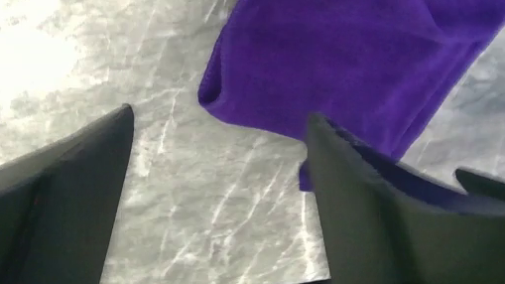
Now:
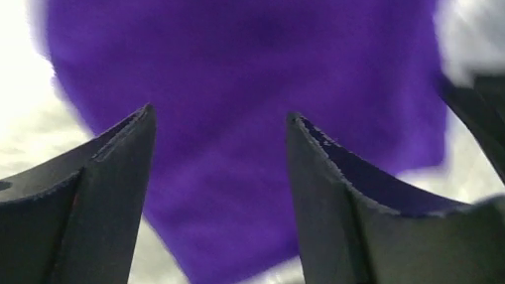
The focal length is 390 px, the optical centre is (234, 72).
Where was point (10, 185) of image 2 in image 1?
on the gripper
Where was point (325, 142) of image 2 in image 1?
on the gripper
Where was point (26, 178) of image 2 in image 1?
on the gripper
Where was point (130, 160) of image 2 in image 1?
on the gripper
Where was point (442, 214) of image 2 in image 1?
on the gripper
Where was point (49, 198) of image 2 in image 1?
on the gripper
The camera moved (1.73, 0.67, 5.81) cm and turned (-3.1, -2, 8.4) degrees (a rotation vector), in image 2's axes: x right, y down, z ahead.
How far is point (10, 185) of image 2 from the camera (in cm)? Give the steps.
Match in image 1: it moves with the camera, so can't triangulate
Estimated depth ≈ 7.6 cm
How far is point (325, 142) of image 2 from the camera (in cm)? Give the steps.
Match in image 1: it moves with the camera, so can't triangulate
Estimated depth ≈ 10.9 cm
